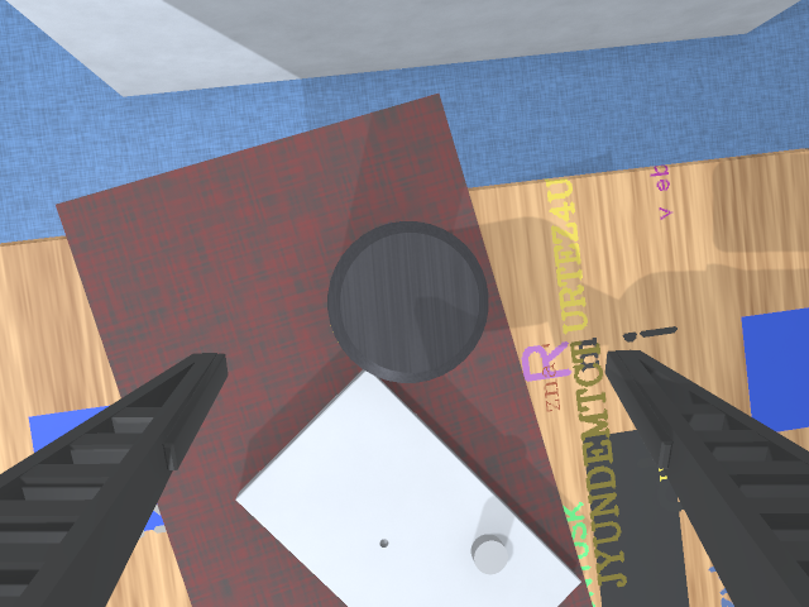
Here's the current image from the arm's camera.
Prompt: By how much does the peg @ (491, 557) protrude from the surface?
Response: 0.9cm

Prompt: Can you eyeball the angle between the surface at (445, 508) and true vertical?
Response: 90 degrees

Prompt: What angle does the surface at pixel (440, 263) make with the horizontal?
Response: 0 degrees

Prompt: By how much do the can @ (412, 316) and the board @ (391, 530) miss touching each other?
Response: 1.2cm

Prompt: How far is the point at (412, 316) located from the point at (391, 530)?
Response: 16.9cm

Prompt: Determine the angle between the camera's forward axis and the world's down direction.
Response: 6 degrees

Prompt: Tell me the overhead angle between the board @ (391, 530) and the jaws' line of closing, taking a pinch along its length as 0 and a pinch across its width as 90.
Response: 46 degrees

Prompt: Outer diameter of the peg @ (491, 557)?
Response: 1.7cm

